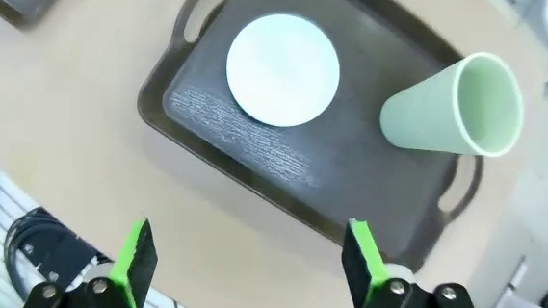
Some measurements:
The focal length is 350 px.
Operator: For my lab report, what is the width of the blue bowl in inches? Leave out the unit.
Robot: 4.5
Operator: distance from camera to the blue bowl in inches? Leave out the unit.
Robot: 13.3
